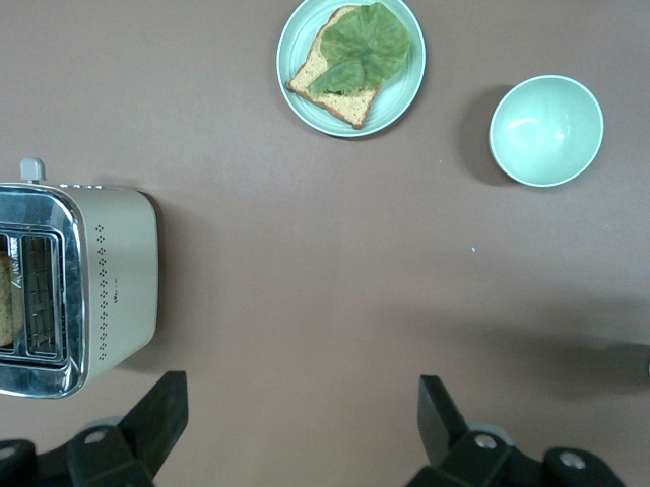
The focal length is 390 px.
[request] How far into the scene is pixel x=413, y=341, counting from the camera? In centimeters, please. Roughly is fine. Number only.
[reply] 59
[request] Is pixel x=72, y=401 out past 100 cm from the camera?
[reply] nope
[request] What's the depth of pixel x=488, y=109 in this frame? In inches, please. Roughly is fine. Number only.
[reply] 21
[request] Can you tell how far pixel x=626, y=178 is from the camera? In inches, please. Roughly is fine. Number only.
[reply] 21
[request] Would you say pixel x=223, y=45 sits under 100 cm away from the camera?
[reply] yep
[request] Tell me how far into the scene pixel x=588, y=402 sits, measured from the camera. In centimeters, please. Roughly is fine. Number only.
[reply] 57
